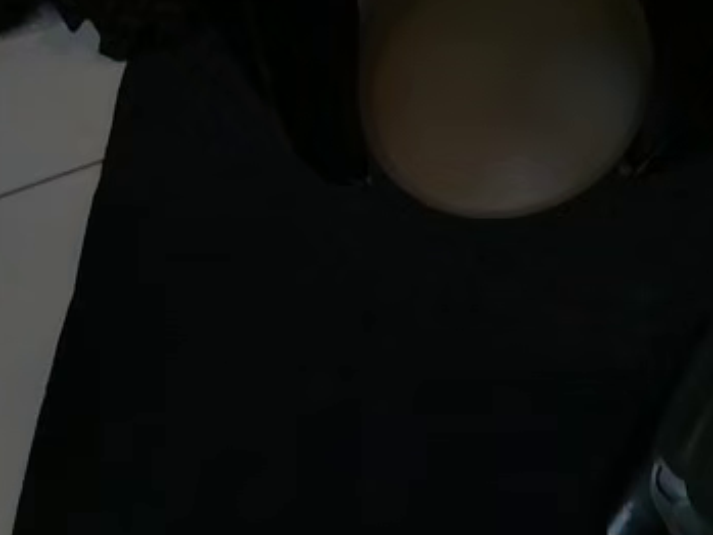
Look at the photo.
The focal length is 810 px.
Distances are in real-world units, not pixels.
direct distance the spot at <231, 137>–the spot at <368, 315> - 21.1 centimeters.
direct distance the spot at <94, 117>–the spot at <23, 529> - 35.4 centimeters.
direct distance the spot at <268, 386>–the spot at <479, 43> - 54.2 centimeters.
